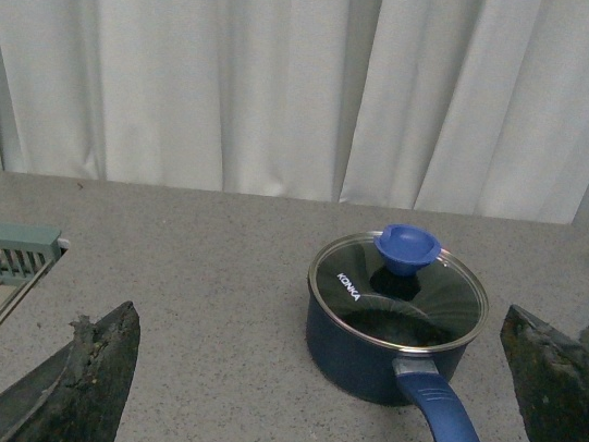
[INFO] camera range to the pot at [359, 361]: 14.7 in
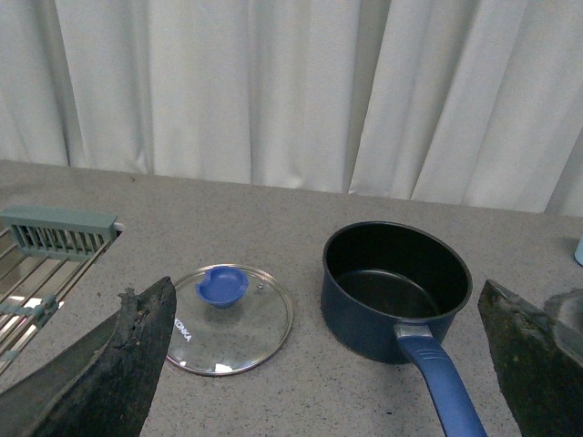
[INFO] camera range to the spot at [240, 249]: 22.0 in
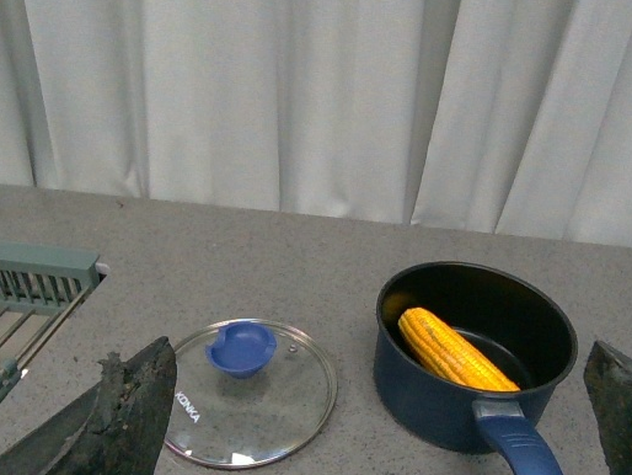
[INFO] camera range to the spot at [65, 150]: 29.1 in
